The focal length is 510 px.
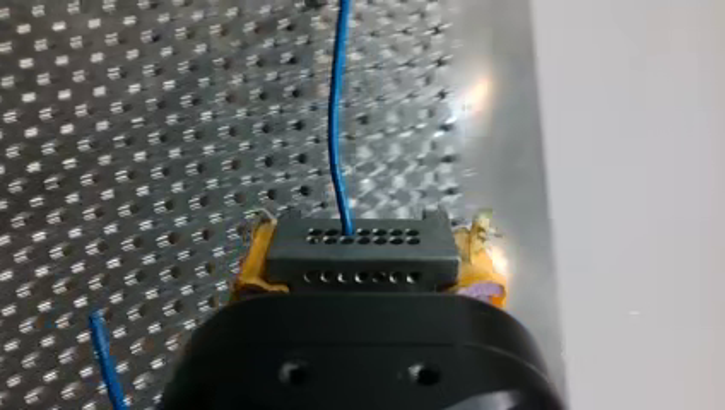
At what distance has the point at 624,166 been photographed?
1.078 feet

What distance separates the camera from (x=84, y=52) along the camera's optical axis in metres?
0.301

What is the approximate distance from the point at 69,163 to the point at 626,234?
1.127ft

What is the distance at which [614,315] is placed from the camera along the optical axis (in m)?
0.325

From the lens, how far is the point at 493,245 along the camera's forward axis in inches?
12.48

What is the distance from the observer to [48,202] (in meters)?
0.297

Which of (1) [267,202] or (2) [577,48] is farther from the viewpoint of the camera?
(2) [577,48]

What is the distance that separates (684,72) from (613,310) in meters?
0.161

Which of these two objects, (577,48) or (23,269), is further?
(577,48)

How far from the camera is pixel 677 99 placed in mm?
333

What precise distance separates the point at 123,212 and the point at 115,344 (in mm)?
76

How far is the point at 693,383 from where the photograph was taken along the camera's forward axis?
330 millimetres

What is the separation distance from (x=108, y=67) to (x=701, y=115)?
372 mm

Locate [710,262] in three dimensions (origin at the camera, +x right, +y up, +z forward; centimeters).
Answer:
(22.6, -3.3, 33.2)

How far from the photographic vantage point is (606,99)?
329mm

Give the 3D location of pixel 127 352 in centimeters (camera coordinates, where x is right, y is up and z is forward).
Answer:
(-13.5, -8.2, 29.8)

